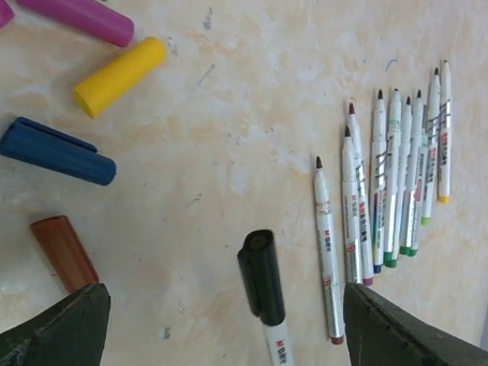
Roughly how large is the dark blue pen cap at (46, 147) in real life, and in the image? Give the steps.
Actual span ≈ 4.0 cm
Opposite edges: (4, 133), (115, 170)
Span in pixels = √((115 - 4)² + (170 - 133)²) = 117 px
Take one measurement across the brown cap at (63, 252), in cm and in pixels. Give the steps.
Actual span ≈ 1.2 cm
Opposite edges: (50, 260), (80, 244)
Span in pixels = √((80 - 50)² + (260 - 244)²) = 34 px
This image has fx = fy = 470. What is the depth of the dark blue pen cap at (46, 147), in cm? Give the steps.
Depth = focal length · actual span / span in pixels = 470 · 4.0 / 117 = 16.1 cm
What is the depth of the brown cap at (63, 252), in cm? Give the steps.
Depth = focal length · actual span / span in pixels = 470 · 1.2 / 34 = 16.6 cm
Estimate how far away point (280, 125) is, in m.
0.26
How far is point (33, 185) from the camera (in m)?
0.16
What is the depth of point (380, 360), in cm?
11.2
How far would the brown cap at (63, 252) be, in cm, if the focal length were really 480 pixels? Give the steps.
Depth = focal length · actual span / span in pixels = 480 · 1.2 / 34 = 16.9 cm
